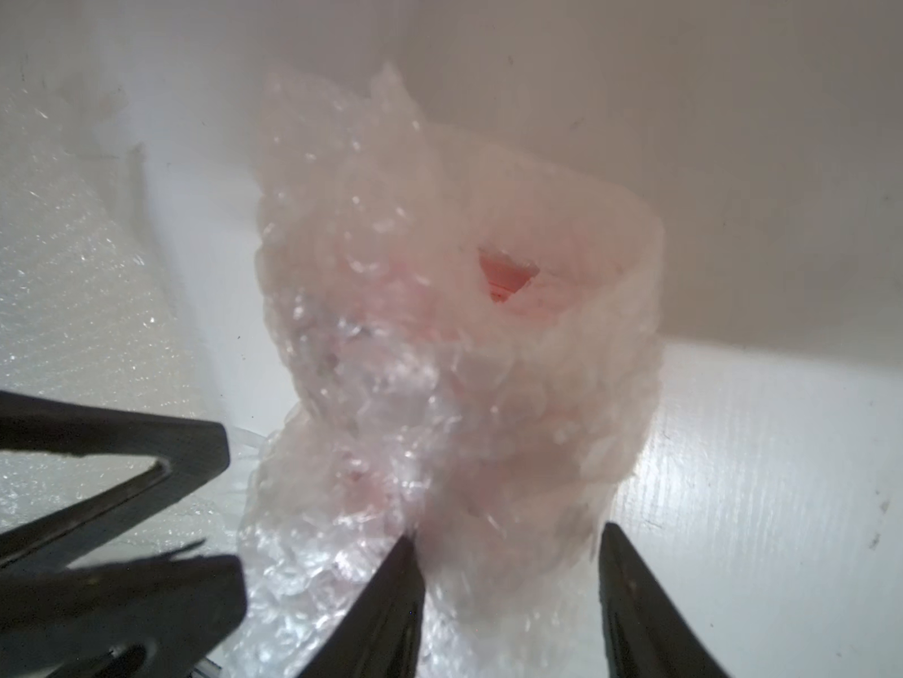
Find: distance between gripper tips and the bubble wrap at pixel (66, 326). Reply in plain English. The straight-line distance between the gripper tips and the bubble wrap at pixel (66, 326) is 36.8 cm.
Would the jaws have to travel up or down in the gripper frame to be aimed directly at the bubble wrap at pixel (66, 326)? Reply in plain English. In the gripper's own frame, pointing straight at the bubble wrap at pixel (66, 326) requires the gripper to move down.
